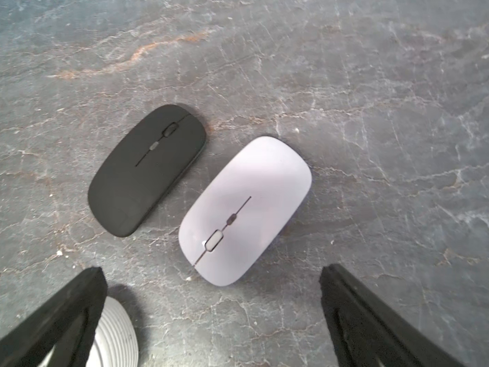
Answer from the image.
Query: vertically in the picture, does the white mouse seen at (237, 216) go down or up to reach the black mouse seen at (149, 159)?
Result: Up.
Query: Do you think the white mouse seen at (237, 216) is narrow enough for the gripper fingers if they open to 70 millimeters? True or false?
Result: True.
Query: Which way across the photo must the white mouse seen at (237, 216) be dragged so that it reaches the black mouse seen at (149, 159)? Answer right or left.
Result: Left.
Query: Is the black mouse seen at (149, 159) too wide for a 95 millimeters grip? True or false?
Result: False.
